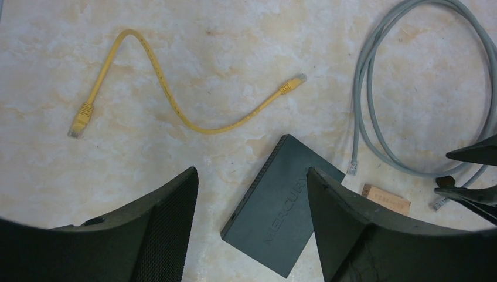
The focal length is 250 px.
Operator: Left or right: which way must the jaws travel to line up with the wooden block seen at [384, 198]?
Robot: right
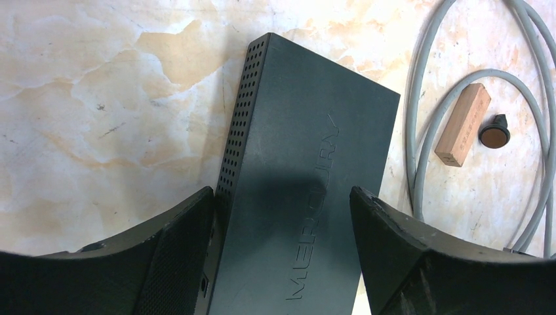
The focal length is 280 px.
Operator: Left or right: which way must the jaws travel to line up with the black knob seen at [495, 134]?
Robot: right
